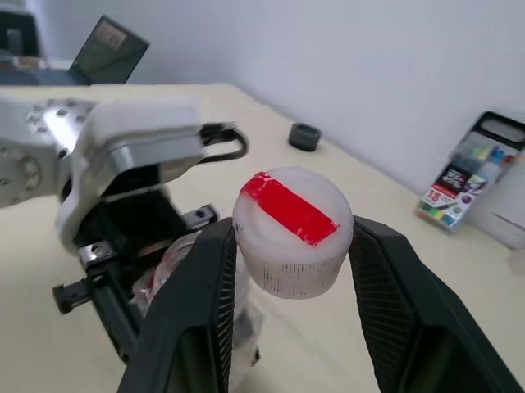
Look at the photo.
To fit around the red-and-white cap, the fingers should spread 3.1 cm.
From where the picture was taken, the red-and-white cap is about 8.6 cm away.
